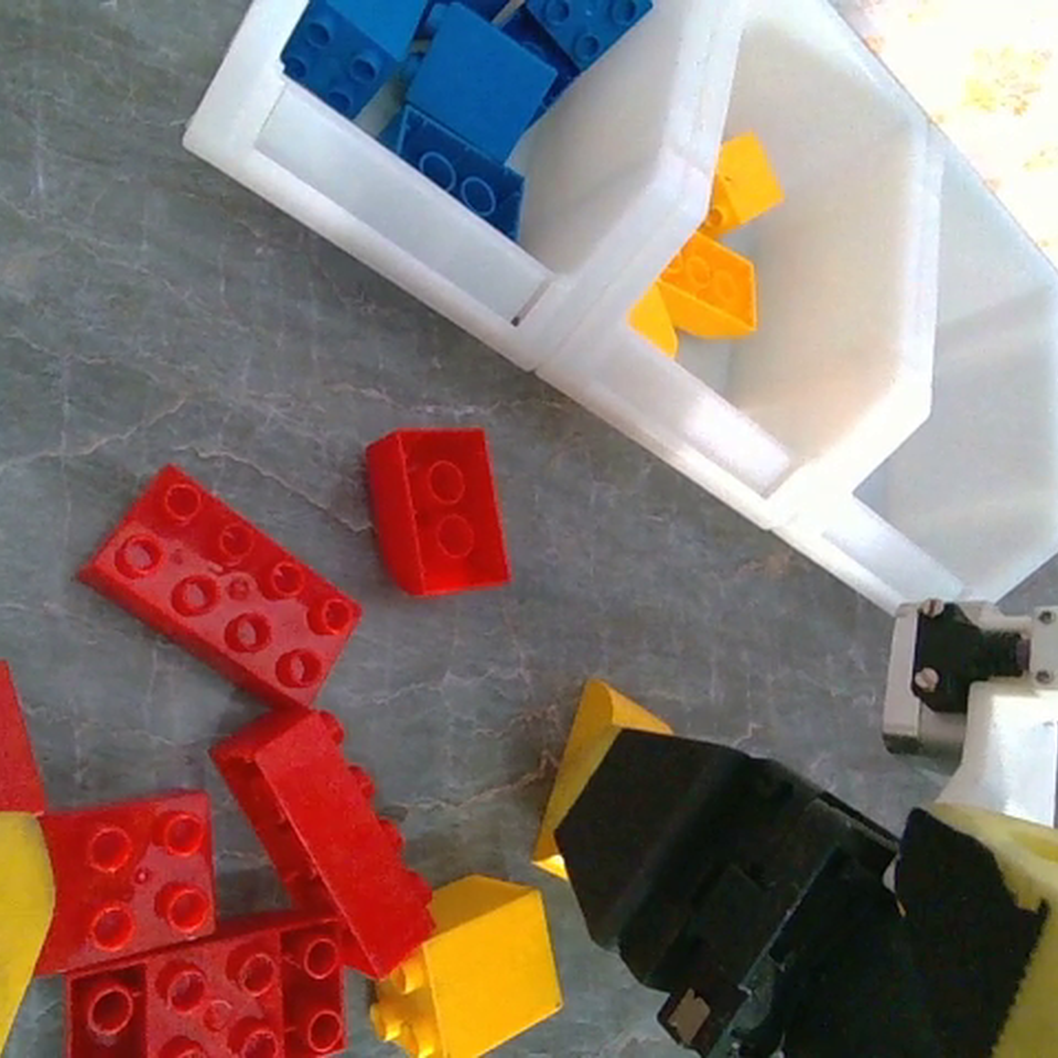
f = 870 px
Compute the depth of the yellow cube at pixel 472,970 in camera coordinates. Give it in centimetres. 21.7
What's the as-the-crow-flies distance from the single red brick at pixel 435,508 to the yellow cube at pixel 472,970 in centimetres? 12.2
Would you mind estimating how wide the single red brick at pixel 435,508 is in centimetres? 3.9
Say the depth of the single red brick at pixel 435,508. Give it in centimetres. 25.0
